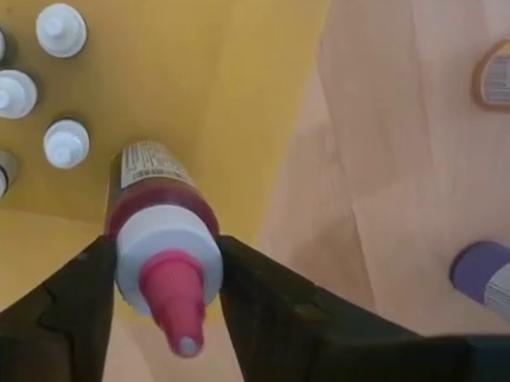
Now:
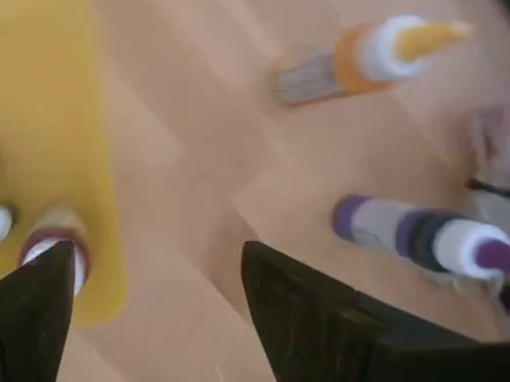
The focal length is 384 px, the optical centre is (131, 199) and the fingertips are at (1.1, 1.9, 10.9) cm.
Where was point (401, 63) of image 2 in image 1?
out of view
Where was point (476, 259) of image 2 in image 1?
out of view
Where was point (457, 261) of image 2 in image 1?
out of view
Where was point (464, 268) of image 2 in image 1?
out of view
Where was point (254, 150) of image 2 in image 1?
[408, 150]
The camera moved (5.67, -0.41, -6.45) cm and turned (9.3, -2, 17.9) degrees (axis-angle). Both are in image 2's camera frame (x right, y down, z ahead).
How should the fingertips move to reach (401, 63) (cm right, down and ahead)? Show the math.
Same point in image 1: out of view, so can't triangulate
Estimated depth ~ 16.8 cm
Right of the camera ~ 12.0 cm
Down from the camera ~ -6.0 cm
From the fingertips = (right, down, depth) - fingertips = (12.0, -6.0, 16.8) - (1.1, 1.9, 10.9) = (10.9, -7.9, 5.9) cm
Would the fingertips close on that exact spot? no
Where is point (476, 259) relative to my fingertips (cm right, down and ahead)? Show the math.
Same point in image 1: out of view, so can't triangulate
Estimated depth ~ 18.5 cm
Right of the camera ~ 16.8 cm
Down from the camera ~ 2.9 cm
From the fingertips = (right, down, depth) - fingertips = (16.8, 2.9, 18.5) - (1.1, 1.9, 10.9) = (15.7, 1.0, 7.6) cm
Would the fingertips close on that exact spot? no
